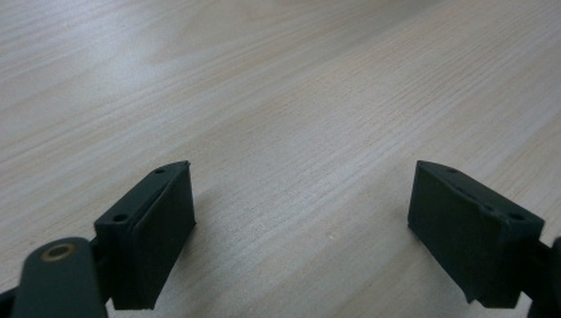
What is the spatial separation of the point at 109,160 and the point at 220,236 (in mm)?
59

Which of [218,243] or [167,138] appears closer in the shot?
[218,243]

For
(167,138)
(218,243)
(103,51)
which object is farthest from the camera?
(103,51)

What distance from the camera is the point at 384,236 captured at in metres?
0.107

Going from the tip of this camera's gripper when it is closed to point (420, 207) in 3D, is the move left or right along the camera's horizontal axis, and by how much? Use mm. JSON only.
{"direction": "right", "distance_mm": 33}

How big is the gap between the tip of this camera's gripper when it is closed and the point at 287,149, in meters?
0.017

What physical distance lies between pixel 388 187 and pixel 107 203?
111 millimetres

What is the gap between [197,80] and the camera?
143 millimetres

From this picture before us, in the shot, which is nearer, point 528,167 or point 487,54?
point 528,167

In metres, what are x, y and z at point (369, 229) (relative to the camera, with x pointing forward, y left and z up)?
(0.108, -0.033, -0.026)

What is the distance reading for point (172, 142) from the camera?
0.125 metres

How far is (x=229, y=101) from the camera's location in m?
0.137

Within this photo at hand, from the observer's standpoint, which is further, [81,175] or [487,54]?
[487,54]

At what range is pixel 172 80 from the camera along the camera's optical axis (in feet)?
0.467

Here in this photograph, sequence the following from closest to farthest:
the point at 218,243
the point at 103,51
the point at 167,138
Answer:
the point at 218,243 → the point at 167,138 → the point at 103,51

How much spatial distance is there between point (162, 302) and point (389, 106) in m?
0.124

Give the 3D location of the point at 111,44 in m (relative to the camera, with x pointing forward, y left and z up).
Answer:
(0.154, 0.091, 0.062)

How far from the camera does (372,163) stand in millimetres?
122

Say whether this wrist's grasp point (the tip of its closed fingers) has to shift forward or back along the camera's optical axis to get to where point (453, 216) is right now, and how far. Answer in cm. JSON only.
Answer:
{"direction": "back", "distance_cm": 3.9}

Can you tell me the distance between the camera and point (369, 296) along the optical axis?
0.097 metres

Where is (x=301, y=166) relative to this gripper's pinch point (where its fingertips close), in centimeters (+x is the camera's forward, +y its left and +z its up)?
(0.7, 0.1, 0.5)

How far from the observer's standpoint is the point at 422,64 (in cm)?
15.1

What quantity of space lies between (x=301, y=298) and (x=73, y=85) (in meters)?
0.143

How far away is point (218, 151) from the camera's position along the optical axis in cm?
12.3

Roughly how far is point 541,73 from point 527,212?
0.436 feet

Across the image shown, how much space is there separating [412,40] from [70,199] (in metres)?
0.183

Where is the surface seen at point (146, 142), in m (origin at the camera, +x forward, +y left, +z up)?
(0.124, 0.058, 0.007)
